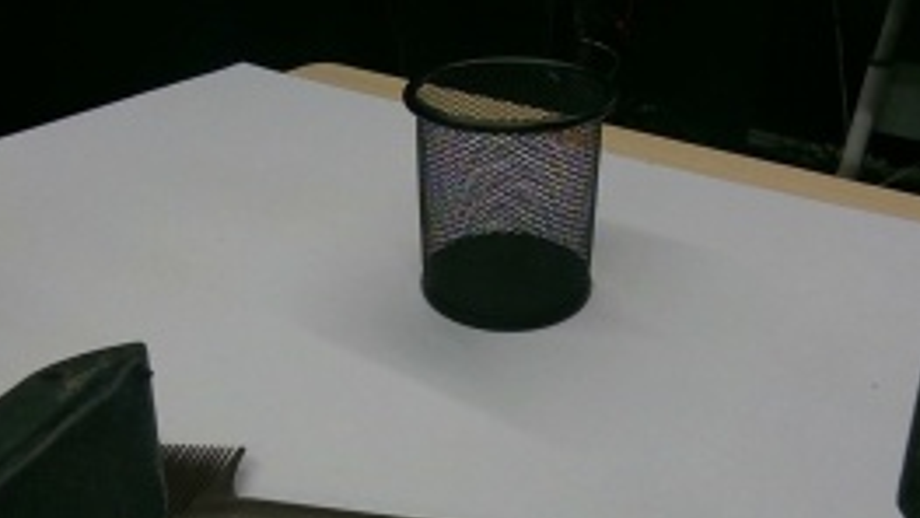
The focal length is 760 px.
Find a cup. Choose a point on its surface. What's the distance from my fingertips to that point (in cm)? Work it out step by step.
Where the fingertips would meet: pixel (520, 365), depth ~ 11.2 cm
Cup: pixel (529, 155), depth ~ 30.0 cm
Forward = object depth - fingertip depth = 30.0 - 11.2 = 18.8 cm
Right of the fingertips ~ 1.9 cm
Down from the fingertips ~ -7.1 cm
Total distance = sqrt(forward**2 + right**2 + down**2) = sqrt(18.8**2 + 1.9**2 + (-7.1)**2) = 20.2 cm
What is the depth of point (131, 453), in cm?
7.5
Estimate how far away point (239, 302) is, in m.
0.366
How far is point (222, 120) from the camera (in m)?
0.572
